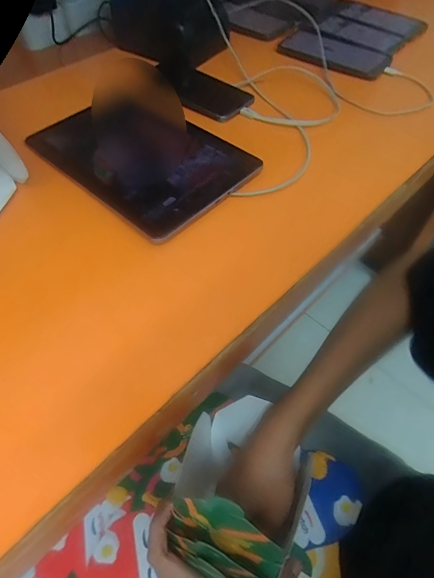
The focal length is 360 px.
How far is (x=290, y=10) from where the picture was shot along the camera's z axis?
0.59m

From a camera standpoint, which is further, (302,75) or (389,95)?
(389,95)

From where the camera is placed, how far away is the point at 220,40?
556 millimetres

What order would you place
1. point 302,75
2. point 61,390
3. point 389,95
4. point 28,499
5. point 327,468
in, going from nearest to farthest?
1. point 28,499
2. point 61,390
3. point 327,468
4. point 302,75
5. point 389,95

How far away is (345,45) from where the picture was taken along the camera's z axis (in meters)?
0.59

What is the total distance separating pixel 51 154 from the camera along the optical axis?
0.43 m

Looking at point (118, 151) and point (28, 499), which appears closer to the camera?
point (28, 499)

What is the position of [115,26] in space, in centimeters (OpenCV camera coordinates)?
(-16.0, -41.5, 57.6)

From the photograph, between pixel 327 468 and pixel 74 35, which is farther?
pixel 74 35

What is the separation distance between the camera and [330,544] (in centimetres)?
40.7

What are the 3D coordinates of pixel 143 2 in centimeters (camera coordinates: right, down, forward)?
(-10.7, -41.8, 53.1)

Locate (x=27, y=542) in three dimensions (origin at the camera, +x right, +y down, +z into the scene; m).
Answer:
(-0.121, 0.162, 0.233)

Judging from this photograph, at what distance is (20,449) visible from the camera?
13.86 inches

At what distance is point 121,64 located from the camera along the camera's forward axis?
604 millimetres

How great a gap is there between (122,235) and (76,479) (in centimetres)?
24.9

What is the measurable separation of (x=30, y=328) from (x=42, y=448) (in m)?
0.12

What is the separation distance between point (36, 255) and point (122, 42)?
0.42 m

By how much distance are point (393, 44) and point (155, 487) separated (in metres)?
0.77

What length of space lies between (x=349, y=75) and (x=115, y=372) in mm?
547

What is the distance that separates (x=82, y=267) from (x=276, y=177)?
0.959ft

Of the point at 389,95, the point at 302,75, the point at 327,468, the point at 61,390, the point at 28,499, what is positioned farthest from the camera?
the point at 389,95

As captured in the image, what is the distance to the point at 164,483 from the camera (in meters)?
0.46

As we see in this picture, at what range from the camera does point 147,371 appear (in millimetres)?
405
